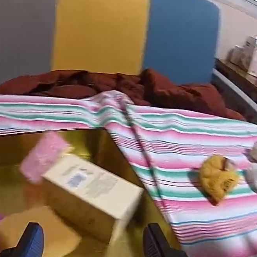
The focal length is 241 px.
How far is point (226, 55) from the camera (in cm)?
127.7
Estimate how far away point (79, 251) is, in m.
0.257
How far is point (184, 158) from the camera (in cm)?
41.4
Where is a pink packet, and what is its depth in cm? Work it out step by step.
Pixel: (45, 154)
Opposite edges: (25, 177), (62, 136)
Apparent size = sqrt((62 - 25)**2 + (177 - 136)**2) = 55 px
Physical size ~ 6.9 cm
Distance = focal length * physical size / apparent size = 241 * 6.9 / 55 = 30.2 cm
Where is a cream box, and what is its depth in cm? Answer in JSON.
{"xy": [92, 195], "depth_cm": 24.7}
